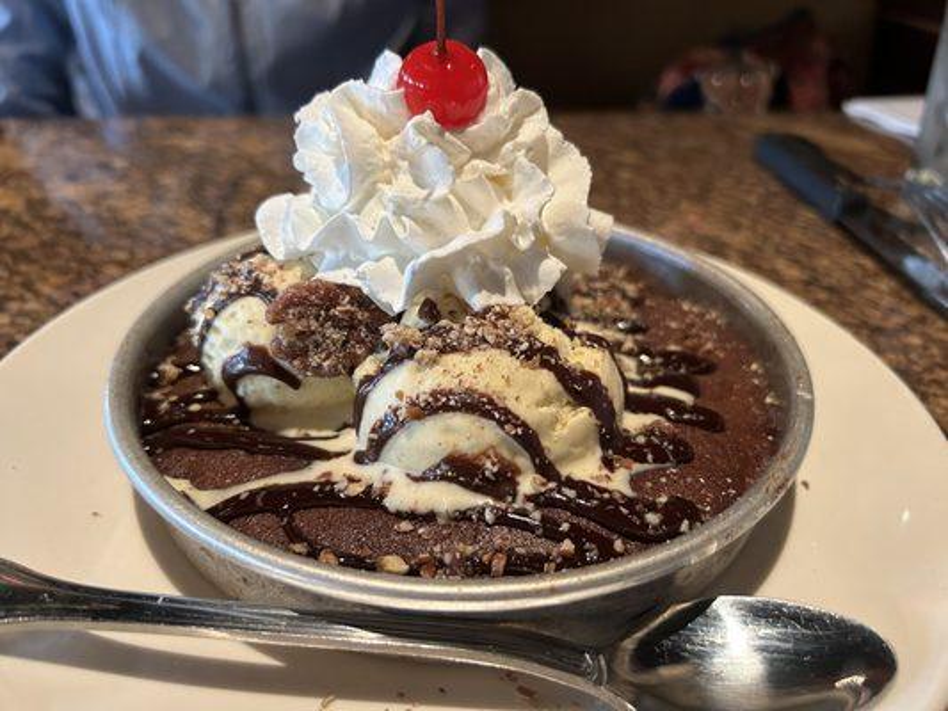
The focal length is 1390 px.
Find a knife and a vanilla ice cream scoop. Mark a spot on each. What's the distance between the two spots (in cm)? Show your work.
Knife: at (854, 212), depth ≈ 50.5 cm
Vanilla ice cream scoop: at (490, 402), depth ≈ 31.0 cm
Offset in the image plane ≈ 14.8 cm
Depth offset = 50.5 − 31.0 = 19.5 cm
Distance = √(offset in the image plane² + depth offset²) = √(14.8² + 19.5²) = 24.5 cm
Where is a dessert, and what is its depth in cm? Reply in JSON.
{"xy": [450, 354], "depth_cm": 31.5}
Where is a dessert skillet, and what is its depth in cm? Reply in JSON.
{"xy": [486, 596], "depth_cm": 28.0}
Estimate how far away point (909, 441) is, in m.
0.35
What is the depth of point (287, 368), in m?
0.33
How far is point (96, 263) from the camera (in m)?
0.46
